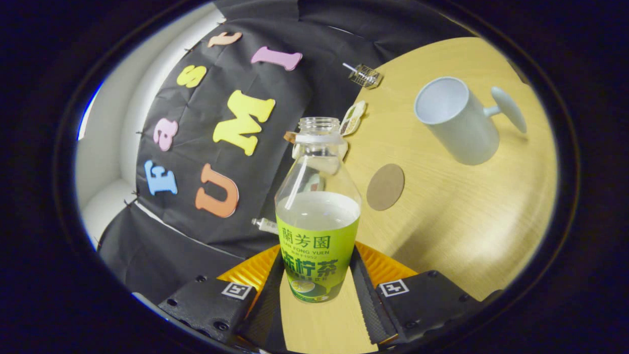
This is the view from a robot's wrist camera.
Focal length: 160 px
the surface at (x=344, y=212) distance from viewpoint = 3.7 inches.
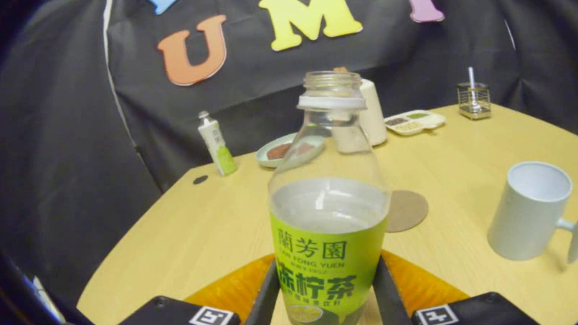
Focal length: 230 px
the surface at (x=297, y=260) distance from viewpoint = 3.9 inches.
